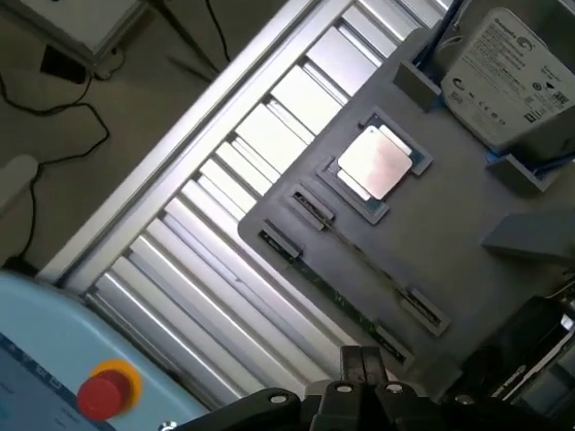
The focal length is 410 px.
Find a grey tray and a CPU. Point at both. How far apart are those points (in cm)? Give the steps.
Grey tray: pixel (453, 191), depth ≈ 29.9 cm
CPU: pixel (376, 160), depth ≈ 28.5 cm
Difference across the image ≈ 6.2 cm
Depth difference = 29.9 − 28.5 = 1.4 cm
Straight-line distance = √(difference across the image² + depth difference²) = √(6.2² + 1.4²) = 6.4 cm
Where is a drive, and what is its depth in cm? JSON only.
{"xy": [510, 73], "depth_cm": 20.9}
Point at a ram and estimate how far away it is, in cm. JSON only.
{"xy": [337, 296], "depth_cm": 30.1}
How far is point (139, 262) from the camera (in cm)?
31.5
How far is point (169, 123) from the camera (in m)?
1.157
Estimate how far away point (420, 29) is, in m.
0.301
